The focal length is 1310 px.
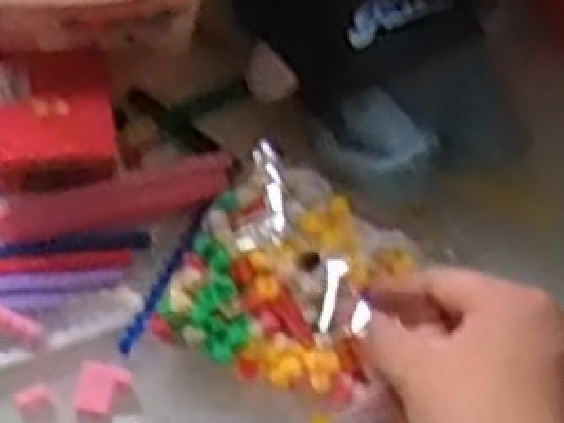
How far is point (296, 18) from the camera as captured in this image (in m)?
0.589

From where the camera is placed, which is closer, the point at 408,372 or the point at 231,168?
the point at 408,372

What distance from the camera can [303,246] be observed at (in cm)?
56.9

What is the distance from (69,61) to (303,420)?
18.2 centimetres

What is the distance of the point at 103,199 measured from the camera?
0.571 m

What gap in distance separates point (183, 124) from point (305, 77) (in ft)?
0.196

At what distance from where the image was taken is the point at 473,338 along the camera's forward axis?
51.0 centimetres

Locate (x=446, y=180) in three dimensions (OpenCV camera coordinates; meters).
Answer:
(0.072, -0.014, 0.595)

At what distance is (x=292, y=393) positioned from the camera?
0.562 meters

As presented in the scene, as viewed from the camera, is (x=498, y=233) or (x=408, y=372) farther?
(x=498, y=233)

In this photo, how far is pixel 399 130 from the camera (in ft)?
1.877

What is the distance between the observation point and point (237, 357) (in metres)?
0.554

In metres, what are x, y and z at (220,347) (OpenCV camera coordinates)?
(-0.026, 0.057, 0.550)

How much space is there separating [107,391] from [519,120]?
23.0cm

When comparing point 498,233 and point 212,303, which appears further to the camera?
point 498,233

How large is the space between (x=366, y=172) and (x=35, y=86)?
14.9 cm

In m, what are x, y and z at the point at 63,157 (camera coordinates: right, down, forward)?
(-0.093, -0.023, 0.556)

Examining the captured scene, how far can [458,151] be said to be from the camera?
0.590m

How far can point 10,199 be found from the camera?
557mm

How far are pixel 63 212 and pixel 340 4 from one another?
6.01 inches

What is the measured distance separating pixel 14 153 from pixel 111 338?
0.090 m
